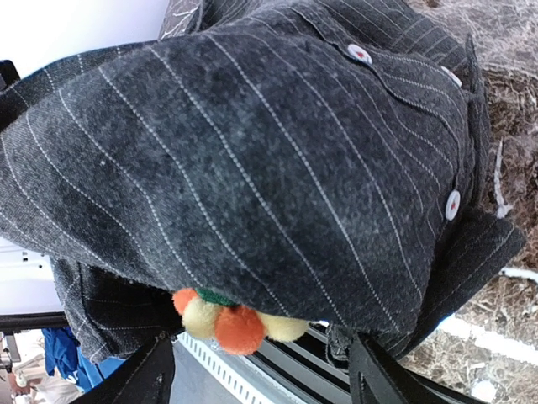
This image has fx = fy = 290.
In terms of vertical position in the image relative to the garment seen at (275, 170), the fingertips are further down.
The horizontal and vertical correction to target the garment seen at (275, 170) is 0.3 cm right and 6.7 cm up.
